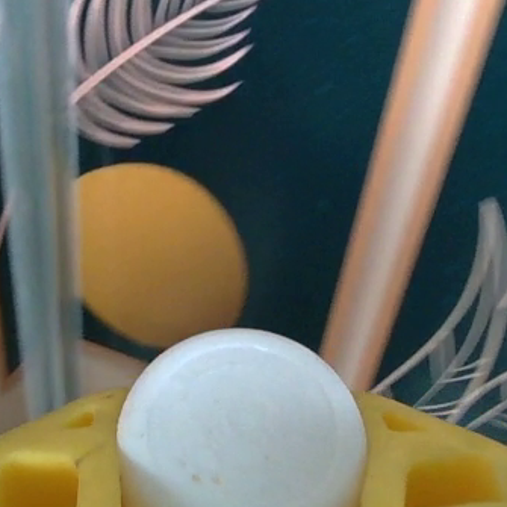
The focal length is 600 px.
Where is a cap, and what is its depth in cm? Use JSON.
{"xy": [241, 439], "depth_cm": 7.3}
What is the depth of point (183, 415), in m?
0.076
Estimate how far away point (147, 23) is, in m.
0.390
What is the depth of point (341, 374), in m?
0.472
